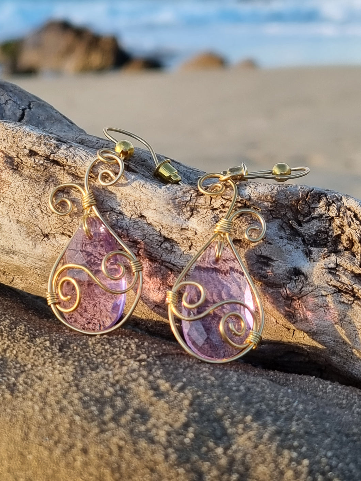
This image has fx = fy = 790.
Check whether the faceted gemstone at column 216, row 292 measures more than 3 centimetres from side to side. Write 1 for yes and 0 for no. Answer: 0
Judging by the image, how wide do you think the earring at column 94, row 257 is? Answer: Best guess: 1.5 centimetres.
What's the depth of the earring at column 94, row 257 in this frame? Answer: Somewhere near 15.1 centimetres.
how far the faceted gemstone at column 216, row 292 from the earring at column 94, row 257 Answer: Roughly 2.4 centimetres.
